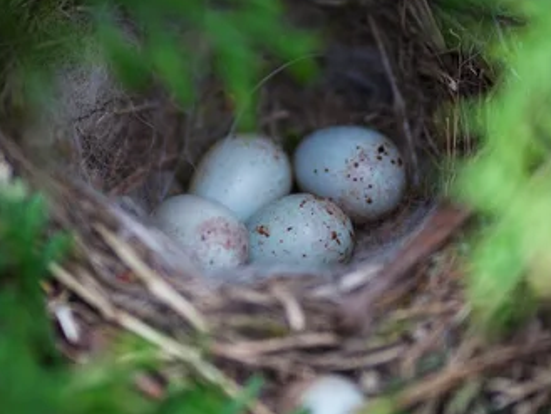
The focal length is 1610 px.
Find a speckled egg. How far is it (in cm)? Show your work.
Location: (352, 170)
Edge pixels: (298, 146), (402, 195)
Apparent size = √((402 − 298)² + (195 − 146)²) = 115 px
Physical size ≈ 2.0 cm
Depth = focal length × physical size / apparent size = 1610 × 2.0 / 115 = 28.0 cm
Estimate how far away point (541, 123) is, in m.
0.217
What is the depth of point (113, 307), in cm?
22.5
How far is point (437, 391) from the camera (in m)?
0.221
